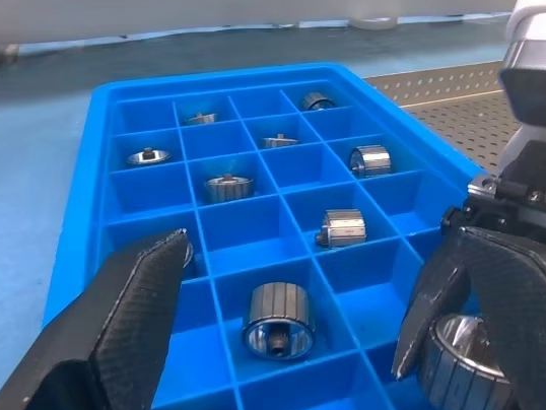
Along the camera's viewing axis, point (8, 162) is 36.1cm out.
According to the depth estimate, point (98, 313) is 6.5cm from the camera.
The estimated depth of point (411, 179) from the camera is 27.0cm.
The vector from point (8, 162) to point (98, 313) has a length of 36.9cm.
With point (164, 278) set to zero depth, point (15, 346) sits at 11.7cm.
